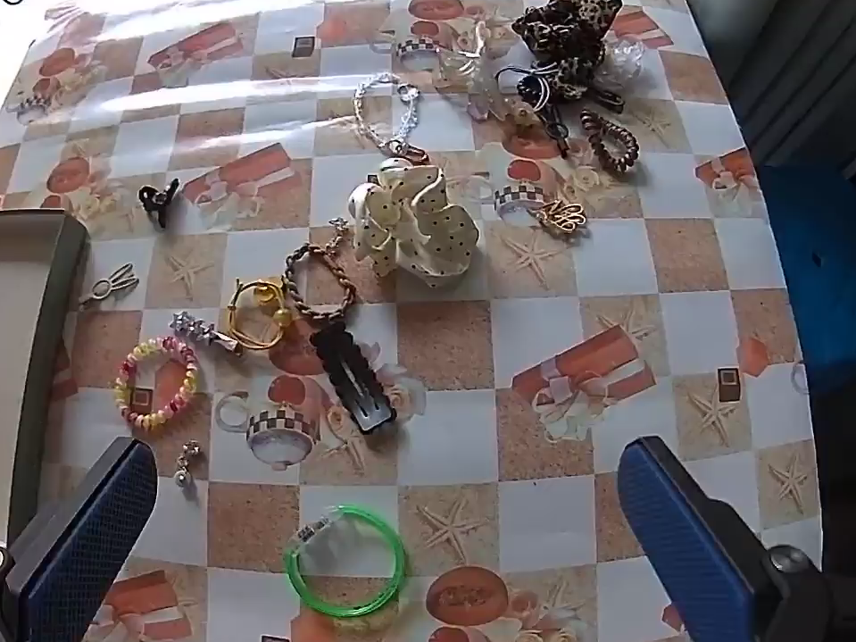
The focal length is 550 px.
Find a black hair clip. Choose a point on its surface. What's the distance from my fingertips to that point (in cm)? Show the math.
Where the fingertips would meet: at (390, 439), depth ≈ 12.9 cm
Black hair clip: at (353, 377), depth ≈ 36.9 cm
Ahead = object depth - fingertip depth = 36.9 - 12.9 = 24.0 cm
Right of the fingertips ≈ -2.3 cm
Down from the fingertips ≈ 2.4 cm
Distance = sqrt(ahead^2 + right^2 + down^2) = sqrt(24.0^2 + (-2.3)^2 + 2.4^2) = 24.2 cm
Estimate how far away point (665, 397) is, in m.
0.350
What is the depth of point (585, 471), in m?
0.337
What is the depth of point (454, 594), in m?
0.314
